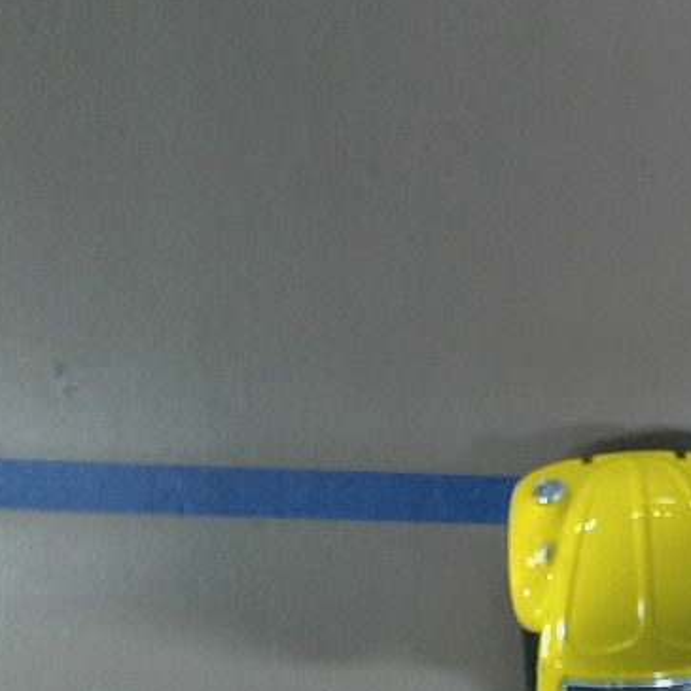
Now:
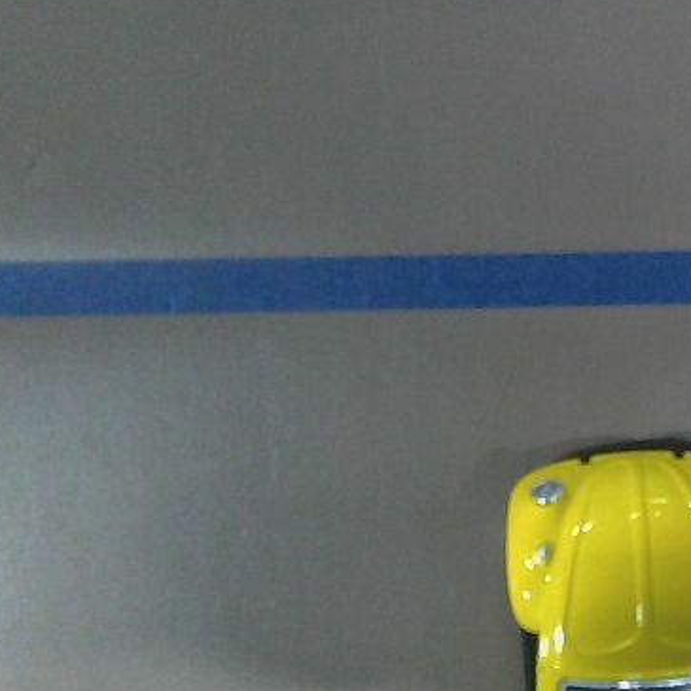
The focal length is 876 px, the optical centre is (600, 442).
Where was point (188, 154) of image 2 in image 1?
[210, 370]
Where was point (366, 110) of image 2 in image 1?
[381, 340]
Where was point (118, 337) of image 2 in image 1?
[132, 534]
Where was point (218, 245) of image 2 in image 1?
[234, 454]
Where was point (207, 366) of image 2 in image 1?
[215, 564]
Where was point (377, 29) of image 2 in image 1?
[397, 267]
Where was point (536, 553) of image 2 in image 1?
moved
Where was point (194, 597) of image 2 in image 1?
out of view
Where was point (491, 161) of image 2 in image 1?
[496, 392]
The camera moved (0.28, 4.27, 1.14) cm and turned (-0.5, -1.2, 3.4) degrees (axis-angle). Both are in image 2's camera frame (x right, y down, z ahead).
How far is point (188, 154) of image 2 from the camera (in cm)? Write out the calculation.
Match in image 1: (210, 370)
Lens distortion: small
Corrected for the turn = (210, 370) rotated by (0.5, 1.2, -3.4) degrees = (228, 386)
Disparity in y = 386 - 154 = 232 px
Pixels from centre = 386 - 442 = -56 px
Depth = (focal length * move down - pixels from centre * move ahead) / disparity = (876 * 4.27 - (-56) * 1.14) / 232 = (3740.52 - (-63.84)) / 232 = 3804.36 / 232 = 16.4 cm
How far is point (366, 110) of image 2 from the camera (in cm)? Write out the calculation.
Match in image 1: (381, 340)
Lens distortion: small
Corrected for the turn = (381, 340) rotated by (0.5, 1.2, -3.4) degrees = (394, 345)
Disparity in y = 345 - 110 = 235 px
Pixels from centre = 345 - 442 = -97 px
Depth = (focal length * move down - pixels from centre * move ahead) / disparity = (876 * 4.27 - (-97) * 1.14) / 235 = (3740.52 - (-110.58)) / 235 = 3851.1 / 235 = 16.4 cm
